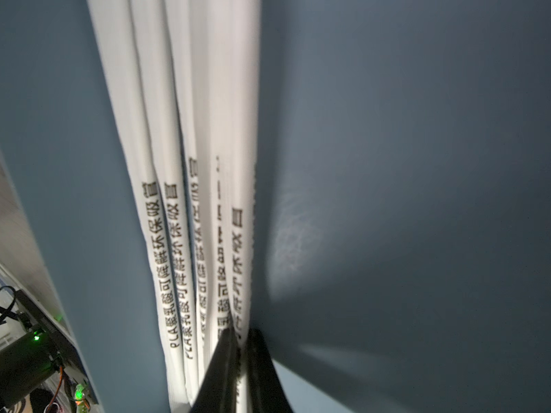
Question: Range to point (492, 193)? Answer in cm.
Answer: 4.7 centimeters

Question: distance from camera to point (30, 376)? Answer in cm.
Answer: 25.1 centimeters

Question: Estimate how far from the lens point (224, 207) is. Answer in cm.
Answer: 7.0 centimeters

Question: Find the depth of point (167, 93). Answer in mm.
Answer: 59 millimeters

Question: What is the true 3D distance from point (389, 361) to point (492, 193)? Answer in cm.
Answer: 4.9 centimeters

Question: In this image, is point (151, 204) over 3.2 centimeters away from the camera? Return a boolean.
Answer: true

